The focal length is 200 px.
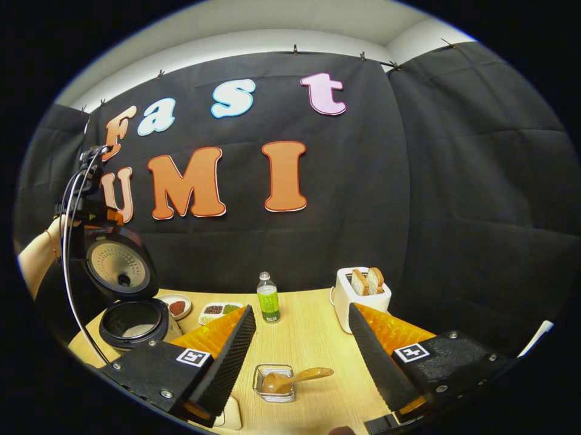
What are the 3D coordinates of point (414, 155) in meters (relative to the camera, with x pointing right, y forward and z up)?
(0.534, 0.678, 0.312)

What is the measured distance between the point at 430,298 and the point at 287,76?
123.4 centimetres

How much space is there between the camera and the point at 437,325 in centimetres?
50.6

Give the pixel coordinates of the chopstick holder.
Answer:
(280, 397)

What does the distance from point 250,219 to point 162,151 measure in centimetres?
52.6

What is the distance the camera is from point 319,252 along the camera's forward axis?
760mm

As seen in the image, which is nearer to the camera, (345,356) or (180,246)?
(345,356)

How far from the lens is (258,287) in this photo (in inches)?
20.00

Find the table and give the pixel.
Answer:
(307, 339)

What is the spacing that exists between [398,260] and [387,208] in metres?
0.288

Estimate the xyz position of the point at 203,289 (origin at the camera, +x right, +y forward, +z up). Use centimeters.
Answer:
(-41.0, 77.6, -37.6)

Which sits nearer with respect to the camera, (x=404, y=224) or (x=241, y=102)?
(x=241, y=102)

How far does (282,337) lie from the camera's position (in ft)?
1.431

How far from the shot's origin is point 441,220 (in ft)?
1.888

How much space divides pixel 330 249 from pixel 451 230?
498mm

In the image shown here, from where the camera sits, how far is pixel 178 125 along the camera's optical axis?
637 millimetres

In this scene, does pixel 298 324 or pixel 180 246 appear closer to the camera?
pixel 298 324

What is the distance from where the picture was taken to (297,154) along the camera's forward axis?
2.258 feet

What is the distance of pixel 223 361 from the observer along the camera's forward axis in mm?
63
